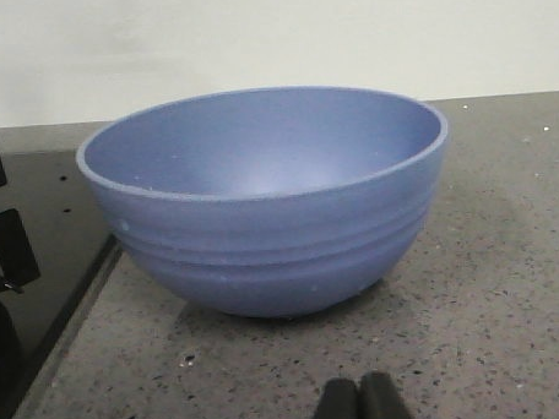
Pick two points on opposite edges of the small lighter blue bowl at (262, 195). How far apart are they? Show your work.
Real span ≈ 12.0 cm
Edges: (103, 209), (432, 196)
Span in the image = √((432 − 103)² + (209 − 196)²) = 329 px
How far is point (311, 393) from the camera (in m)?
0.217
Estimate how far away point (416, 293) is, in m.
0.272
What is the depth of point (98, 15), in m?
0.518
